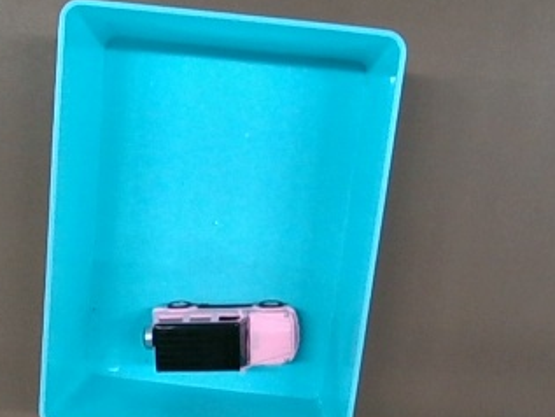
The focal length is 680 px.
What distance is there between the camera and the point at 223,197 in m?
0.59

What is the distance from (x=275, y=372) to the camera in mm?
605

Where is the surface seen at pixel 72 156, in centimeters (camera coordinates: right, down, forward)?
(-15.7, -3.9, 51.4)

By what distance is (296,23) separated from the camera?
1.570 ft

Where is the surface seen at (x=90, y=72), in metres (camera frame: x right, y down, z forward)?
(-0.149, -0.107, 0.539)

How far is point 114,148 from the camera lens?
0.58m

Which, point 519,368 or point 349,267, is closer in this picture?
point 349,267

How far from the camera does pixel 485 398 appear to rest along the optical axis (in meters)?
0.61

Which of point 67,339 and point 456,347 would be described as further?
point 456,347

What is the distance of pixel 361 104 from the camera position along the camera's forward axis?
57.6cm

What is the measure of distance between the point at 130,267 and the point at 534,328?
0.36m

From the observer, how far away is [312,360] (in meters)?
0.60

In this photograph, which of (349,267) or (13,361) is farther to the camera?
(13,361)

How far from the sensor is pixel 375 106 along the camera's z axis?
53.2 centimetres

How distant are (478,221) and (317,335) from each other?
17.0cm

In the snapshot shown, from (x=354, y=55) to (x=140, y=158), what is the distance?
19.6cm

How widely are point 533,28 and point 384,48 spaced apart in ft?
0.50

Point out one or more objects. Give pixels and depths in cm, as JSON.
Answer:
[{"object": "black roof", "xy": [200, 349], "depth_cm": 54.9}]
